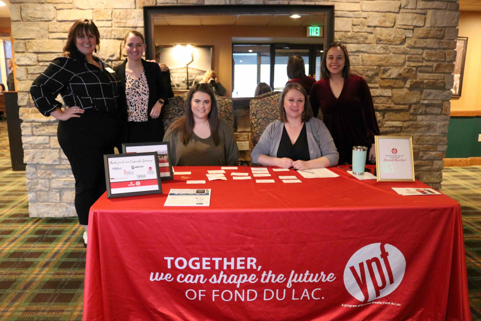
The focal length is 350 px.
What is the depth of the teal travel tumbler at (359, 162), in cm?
174.3
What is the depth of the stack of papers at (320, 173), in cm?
182.6
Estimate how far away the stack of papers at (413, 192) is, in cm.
147.6
